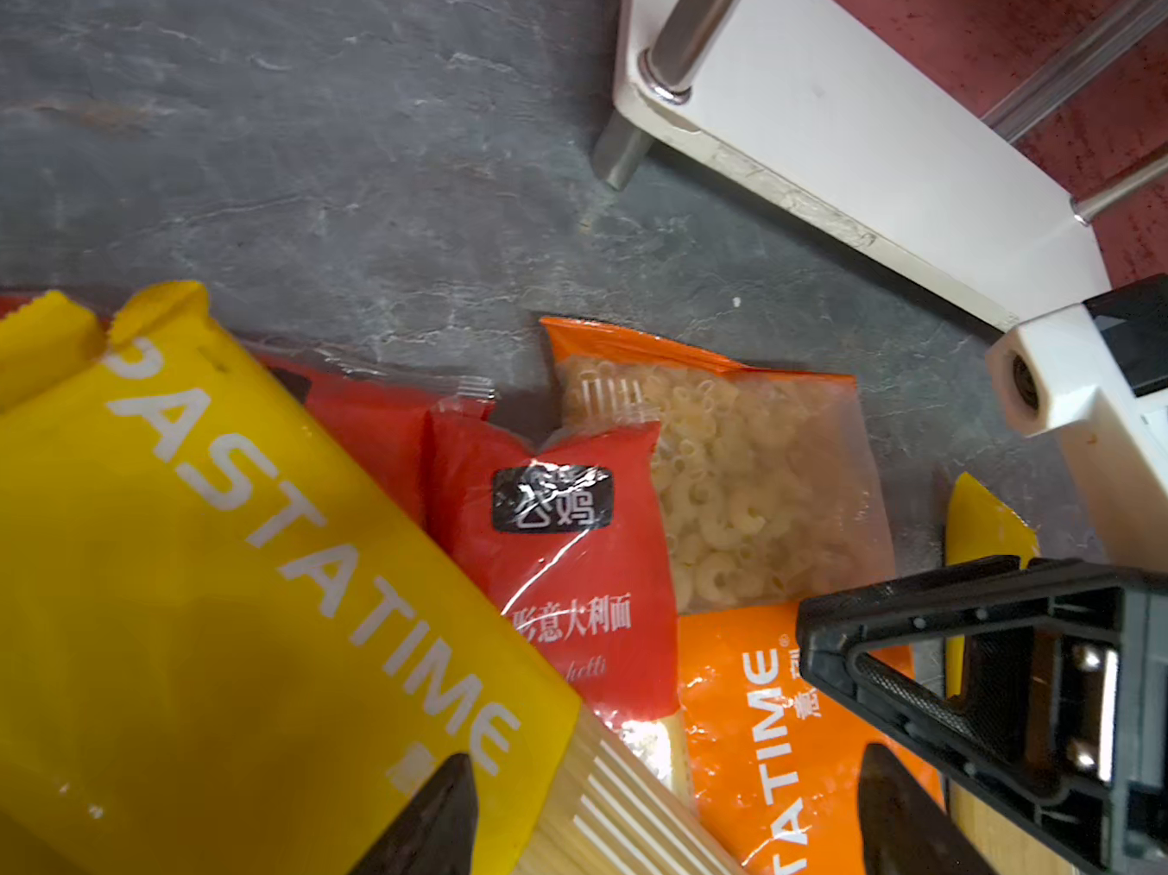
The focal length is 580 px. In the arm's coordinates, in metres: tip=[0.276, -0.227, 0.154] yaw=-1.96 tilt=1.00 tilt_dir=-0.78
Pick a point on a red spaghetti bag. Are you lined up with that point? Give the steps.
Red spaghetti bag: pixel (580, 579)
Spot straight below the gripper: (519, 766)
Offset right in the picture: about 0.023 m
Offset up in the picture: about 0.052 m
Picture right, in the arm's axes = (cos(yaw), sin(yaw)) = (cos(-1.96), sin(-1.96)) = (-0.379, -0.925)
Picture up, in the arm's axes = (-sin(yaw), cos(yaw)) = (0.925, -0.379)
Move = offset right * picture right + offset up * picture up = 0.023 * (-0.379, -0.925) + 0.052 * (0.925, -0.379) = (0.039, -0.041) m
New position = tip + move = (0.276, -0.227) + (0.039, -0.041) = (0.315, -0.268) m
Length of the move = sqrt(0.039^2 + (-0.041)^2) = 0.057 m
Lined up (within 0.02 m)? 0.057 >= 0.02, so no
